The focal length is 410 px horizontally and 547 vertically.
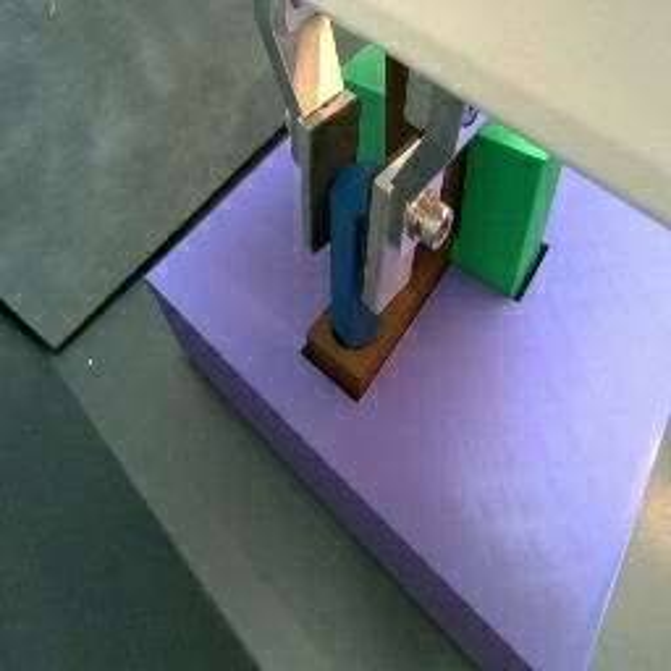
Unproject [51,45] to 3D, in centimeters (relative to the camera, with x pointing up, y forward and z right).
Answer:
(15.2, 28.2, -19.2)

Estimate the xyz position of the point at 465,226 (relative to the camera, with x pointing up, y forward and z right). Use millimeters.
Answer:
(38, 184, 62)

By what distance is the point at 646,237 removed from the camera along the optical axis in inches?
7.67

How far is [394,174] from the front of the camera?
0.118m

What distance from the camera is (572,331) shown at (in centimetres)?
17.6

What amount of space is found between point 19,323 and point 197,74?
194 mm

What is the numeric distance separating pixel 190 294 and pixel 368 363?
103 millimetres

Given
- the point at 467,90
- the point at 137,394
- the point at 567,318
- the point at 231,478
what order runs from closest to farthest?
the point at 467,90 → the point at 567,318 → the point at 231,478 → the point at 137,394

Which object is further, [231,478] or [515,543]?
[231,478]

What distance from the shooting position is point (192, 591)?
190mm

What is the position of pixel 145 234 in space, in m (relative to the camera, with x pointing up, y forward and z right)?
(0.059, 0.307, -0.137)

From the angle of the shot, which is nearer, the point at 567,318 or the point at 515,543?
the point at 515,543

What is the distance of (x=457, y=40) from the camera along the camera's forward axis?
69 mm

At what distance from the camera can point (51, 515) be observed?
0.156 m

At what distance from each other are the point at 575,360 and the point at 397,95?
4.29 inches

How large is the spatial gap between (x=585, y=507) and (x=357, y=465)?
3.18 inches

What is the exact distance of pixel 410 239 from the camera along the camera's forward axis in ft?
0.406

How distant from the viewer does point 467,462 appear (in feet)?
0.509

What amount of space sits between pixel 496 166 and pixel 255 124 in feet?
0.817

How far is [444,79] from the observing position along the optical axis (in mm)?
73

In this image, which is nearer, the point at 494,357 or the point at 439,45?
the point at 439,45

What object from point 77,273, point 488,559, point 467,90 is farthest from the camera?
point 77,273
